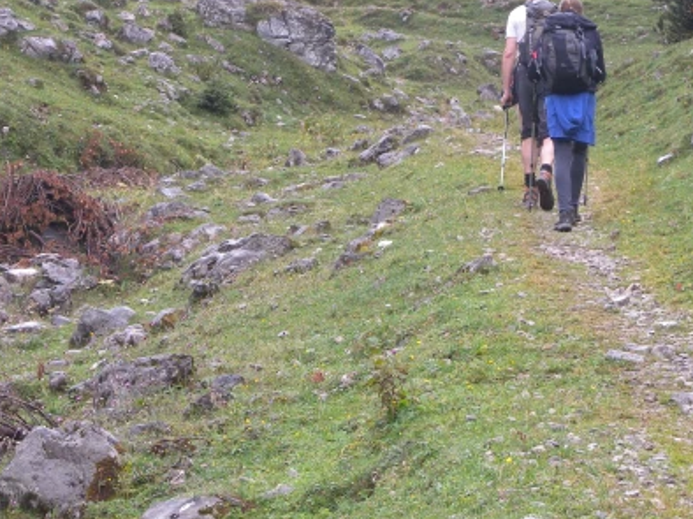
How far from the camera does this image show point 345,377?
11442mm

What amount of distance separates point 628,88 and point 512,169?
20.8 ft

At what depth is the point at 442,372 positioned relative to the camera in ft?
34.2

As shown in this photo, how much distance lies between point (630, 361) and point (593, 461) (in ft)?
7.67

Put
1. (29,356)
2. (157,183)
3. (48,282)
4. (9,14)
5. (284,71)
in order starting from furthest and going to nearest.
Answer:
(284,71) > (9,14) > (157,183) > (48,282) > (29,356)

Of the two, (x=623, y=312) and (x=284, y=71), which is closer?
(x=623, y=312)

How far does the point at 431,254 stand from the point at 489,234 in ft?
3.05

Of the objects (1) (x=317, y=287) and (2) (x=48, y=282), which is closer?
(1) (x=317, y=287)

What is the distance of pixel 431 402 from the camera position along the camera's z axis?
9.67 meters

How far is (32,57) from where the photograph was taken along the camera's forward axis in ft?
97.8

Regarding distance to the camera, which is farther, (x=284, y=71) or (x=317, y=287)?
(x=284, y=71)

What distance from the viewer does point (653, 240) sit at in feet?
47.3

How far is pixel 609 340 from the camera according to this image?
10.6m

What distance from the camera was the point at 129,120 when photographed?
28.5 m

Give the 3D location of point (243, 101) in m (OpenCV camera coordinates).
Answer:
(-3.05, -4.69, 33.95)

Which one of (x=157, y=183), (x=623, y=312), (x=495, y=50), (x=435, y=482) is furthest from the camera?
(x=495, y=50)

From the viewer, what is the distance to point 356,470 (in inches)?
354

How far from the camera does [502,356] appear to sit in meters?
10.4

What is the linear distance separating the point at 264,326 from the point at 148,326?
241cm

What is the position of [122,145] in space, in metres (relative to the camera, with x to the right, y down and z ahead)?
(-5.22, -2.66, 26.57)

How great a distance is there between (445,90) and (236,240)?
868 inches

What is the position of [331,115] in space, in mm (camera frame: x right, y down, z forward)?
(-467, -4427, 35277)

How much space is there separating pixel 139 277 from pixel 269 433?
32.0 feet
